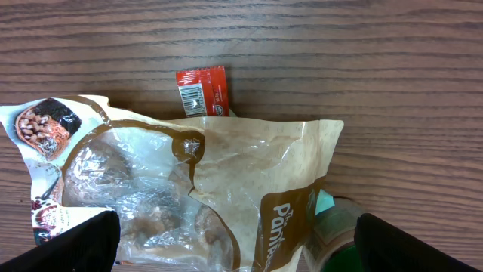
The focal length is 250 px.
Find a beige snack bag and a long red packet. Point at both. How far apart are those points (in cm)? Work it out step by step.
Beige snack bag: at (208, 181), depth ≈ 15.4 cm
Long red packet: at (201, 82), depth ≈ 16.6 cm
Difference across the image ≈ 6.5 cm
Depth difference = 16.6 − 15.4 = 1.2 cm
Total distance = √(difference across the image² + depth difference²) = √(6.5² + 1.2²) = 6.6 cm
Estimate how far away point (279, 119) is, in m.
0.20
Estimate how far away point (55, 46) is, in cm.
18.6
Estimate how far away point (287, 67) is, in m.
0.19
